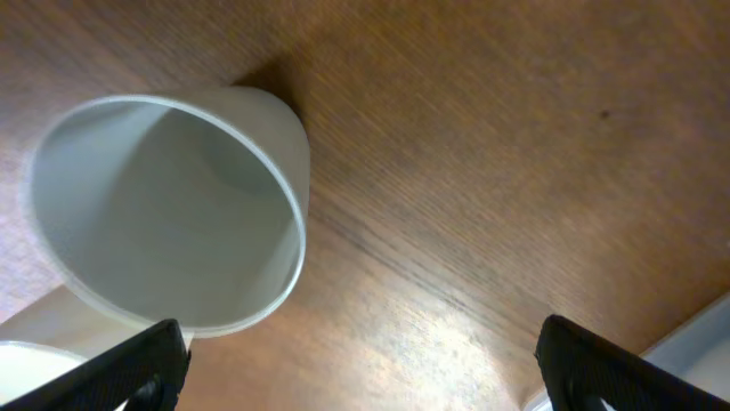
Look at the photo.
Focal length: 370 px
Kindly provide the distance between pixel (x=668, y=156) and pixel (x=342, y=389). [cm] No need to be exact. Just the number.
24

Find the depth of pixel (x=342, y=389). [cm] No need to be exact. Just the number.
26

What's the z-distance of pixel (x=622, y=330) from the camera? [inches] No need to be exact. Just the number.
9

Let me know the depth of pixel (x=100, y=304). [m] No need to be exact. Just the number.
0.11

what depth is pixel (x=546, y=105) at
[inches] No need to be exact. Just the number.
7

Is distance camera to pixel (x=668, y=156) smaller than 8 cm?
nope

